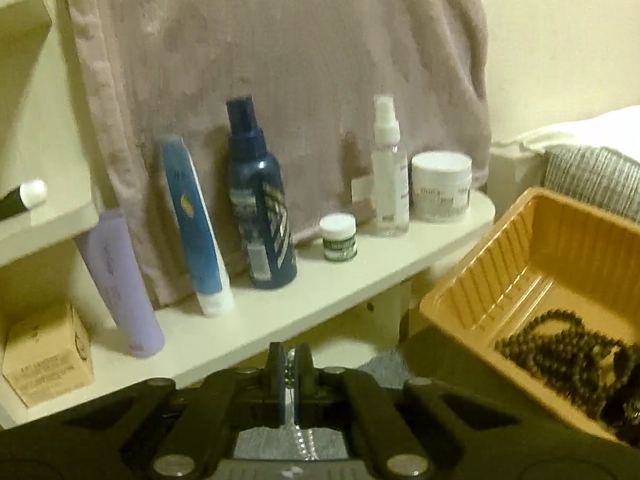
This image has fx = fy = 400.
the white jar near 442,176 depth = 350 mm
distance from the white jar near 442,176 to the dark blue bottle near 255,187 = 183 mm
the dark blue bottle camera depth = 277 mm
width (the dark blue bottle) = 38 mm
